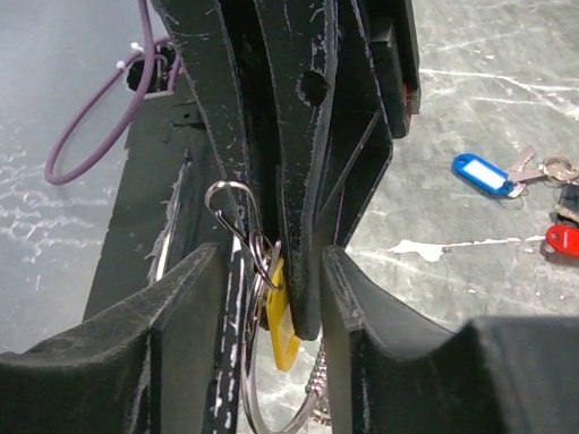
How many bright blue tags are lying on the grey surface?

Just one

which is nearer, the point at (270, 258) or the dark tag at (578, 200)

the point at (270, 258)

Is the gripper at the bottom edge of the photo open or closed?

The gripper is open, with a gap between its fingers.

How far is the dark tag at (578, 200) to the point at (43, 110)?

19.6 inches

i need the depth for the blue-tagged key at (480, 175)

14.3 inches

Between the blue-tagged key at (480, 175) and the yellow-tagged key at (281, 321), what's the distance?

10.3 inches

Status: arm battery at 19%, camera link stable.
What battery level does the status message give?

19%

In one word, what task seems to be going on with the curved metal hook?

Hanging

